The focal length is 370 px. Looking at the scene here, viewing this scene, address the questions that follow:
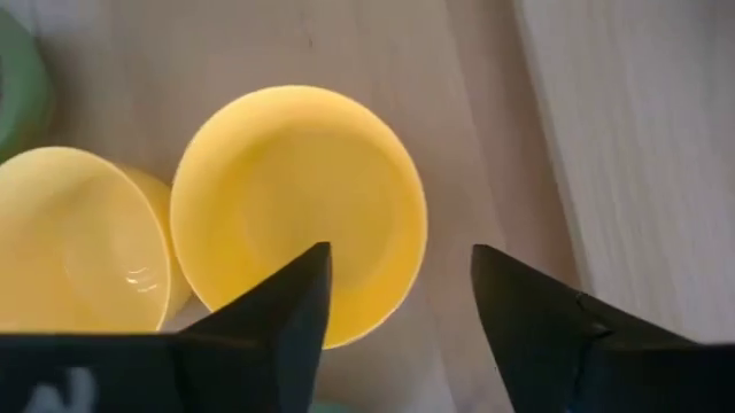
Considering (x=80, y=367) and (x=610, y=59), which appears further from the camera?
(x=610, y=59)

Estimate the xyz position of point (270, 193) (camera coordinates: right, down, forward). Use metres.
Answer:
(-0.057, -0.008, 0.226)

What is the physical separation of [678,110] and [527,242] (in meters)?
0.10

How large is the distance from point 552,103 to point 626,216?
0.06 metres

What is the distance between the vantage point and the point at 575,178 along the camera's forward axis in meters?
0.18

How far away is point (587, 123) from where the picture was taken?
18.1 cm

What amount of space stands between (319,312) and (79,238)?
22.8 centimetres

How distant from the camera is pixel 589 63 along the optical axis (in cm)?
18.2

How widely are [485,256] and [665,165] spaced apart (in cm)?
13.8

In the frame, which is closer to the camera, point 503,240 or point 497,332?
point 497,332

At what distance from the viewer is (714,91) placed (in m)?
0.17

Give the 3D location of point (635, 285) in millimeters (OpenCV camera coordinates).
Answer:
(127, 37, 175)

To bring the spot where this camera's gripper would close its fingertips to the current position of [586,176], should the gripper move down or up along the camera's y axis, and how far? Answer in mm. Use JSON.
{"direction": "up", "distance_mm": 33}

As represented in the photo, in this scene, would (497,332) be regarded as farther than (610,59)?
No

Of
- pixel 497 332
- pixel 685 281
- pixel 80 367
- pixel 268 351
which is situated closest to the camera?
pixel 80 367

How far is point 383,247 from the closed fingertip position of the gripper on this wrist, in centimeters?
10.6

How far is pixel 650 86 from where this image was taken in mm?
178

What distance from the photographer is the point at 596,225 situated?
0.18 meters

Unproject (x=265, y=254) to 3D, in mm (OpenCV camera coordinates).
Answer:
(-60, 29, 226)

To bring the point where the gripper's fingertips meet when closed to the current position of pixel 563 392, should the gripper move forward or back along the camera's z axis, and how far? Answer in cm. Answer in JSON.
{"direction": "back", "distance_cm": 4.4}

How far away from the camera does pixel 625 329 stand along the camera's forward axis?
6.1cm

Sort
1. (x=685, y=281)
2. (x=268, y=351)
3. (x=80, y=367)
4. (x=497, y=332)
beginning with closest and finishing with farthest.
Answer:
(x=80, y=367), (x=268, y=351), (x=497, y=332), (x=685, y=281)

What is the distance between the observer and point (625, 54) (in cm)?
18.0

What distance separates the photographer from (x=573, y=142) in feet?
0.59

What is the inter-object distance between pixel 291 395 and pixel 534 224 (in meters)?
0.19

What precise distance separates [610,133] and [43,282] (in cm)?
33.4

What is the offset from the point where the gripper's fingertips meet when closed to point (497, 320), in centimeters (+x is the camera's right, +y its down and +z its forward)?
(2.1, 0.9, -2.0)
